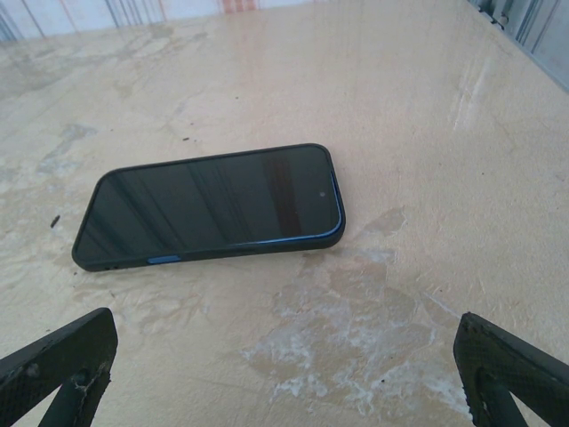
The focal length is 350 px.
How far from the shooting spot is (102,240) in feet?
0.642

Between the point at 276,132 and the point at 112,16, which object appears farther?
the point at 112,16

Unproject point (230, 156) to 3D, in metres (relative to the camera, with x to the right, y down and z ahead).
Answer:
(-0.033, -0.036, 0.226)

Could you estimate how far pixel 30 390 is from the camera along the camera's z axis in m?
0.065

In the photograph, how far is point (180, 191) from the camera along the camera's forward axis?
21.2 centimetres

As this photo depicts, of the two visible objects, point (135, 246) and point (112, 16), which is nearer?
point (135, 246)

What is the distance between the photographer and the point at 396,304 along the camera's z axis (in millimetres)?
166

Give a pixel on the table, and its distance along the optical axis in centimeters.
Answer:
(418, 98), 26.6 centimeters

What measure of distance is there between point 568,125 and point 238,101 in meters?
0.235

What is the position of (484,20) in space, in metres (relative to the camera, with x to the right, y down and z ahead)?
(0.196, -0.185, 0.337)

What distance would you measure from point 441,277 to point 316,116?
0.480 ft

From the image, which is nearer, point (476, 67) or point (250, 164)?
point (250, 164)

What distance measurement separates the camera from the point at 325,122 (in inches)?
10.11

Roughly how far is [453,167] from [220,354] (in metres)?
0.174

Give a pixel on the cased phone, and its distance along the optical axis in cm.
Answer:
(209, 205), 20.2 cm

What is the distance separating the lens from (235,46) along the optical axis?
0.344m

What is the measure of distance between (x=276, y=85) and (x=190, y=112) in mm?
74

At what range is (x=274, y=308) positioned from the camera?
17.0 centimetres

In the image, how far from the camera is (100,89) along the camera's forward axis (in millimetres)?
314
